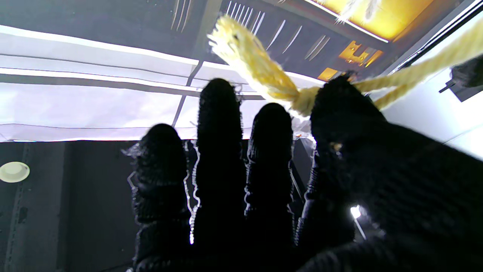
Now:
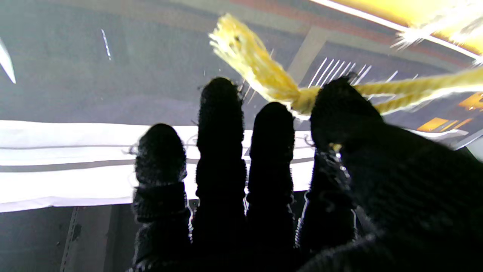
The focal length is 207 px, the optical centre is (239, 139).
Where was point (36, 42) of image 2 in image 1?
out of view
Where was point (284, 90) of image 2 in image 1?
moved
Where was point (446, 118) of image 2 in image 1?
[335, 69]
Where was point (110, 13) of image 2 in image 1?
out of view
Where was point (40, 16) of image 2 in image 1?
out of view
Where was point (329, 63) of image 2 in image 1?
[232, 6]
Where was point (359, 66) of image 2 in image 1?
[254, 12]
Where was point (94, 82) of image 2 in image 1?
out of view
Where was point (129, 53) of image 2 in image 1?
out of view
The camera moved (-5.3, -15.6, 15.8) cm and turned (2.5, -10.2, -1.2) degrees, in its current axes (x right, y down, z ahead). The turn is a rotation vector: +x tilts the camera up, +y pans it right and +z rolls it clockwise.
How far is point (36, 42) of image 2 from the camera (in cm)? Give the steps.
Match in image 1: out of view, so can't triangulate
Depth by eye ≈ 18.1 cm
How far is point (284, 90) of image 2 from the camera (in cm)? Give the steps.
Match in image 1: it moved, so can't triangulate
Depth by eye ≈ 11.7 cm
